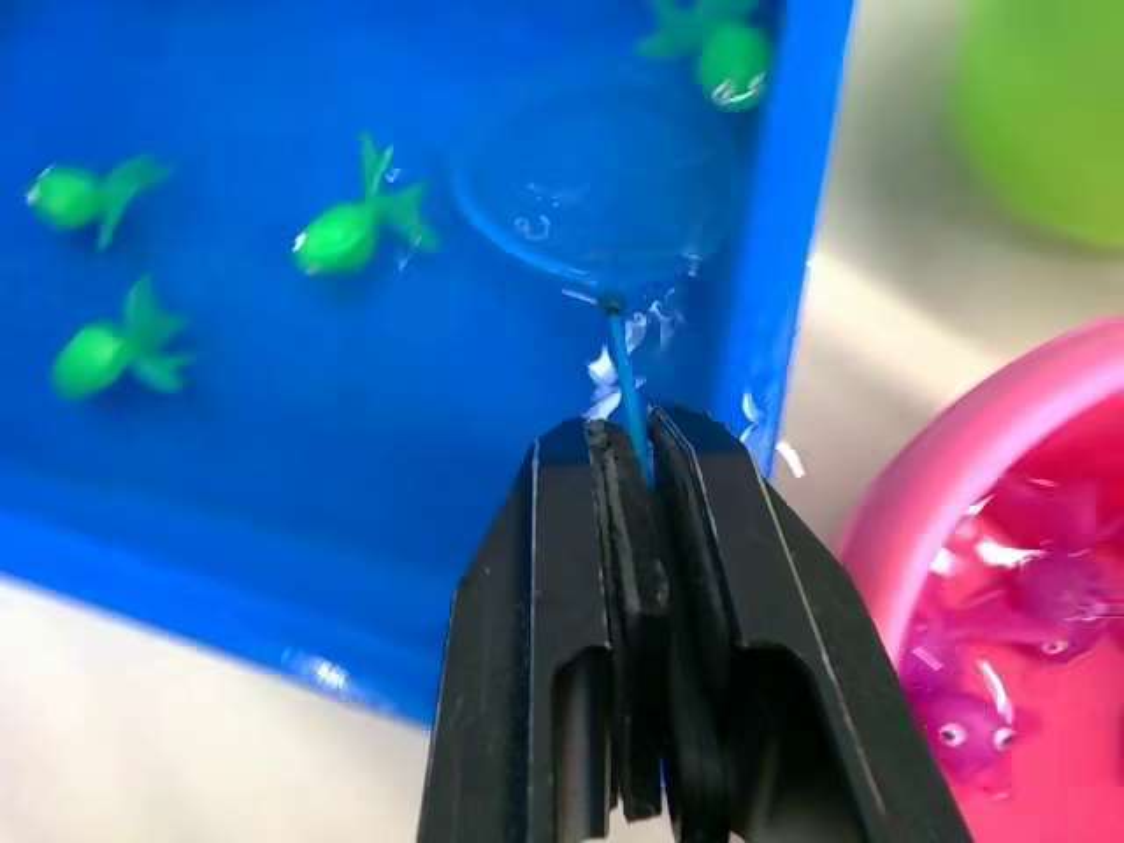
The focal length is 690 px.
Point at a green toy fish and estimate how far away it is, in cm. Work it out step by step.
Position in the image: (95, 359)
Edges: (83, 398), (179, 318)
Size in the image = √((179 − 83)² + (398 − 318)²) = 125 px
Physical size ≈ 3.1 cm
Depth = focal length × physical size / size in the image = 690 × 3.1 / 125 = 17.1 cm
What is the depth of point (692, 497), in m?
0.069
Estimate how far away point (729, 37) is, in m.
0.165
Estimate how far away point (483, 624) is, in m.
0.060
